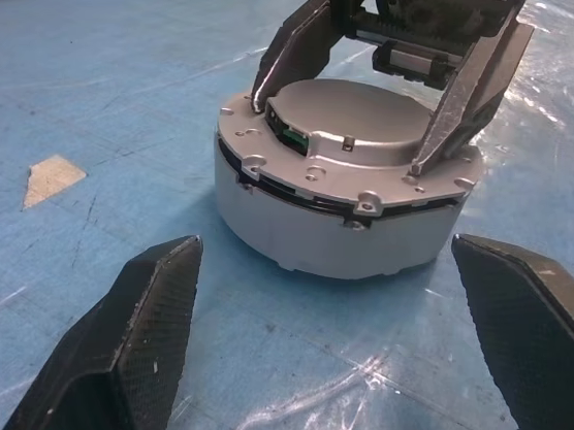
Where in the image do you see the housing, and how far from the camera (in millimeters)?

<324, 233>, 122 mm

Is the spot at <72, 107> less than 500 mm from the camera? Write 1 for yes and 0 for no.

1

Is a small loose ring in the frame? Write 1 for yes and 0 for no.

0

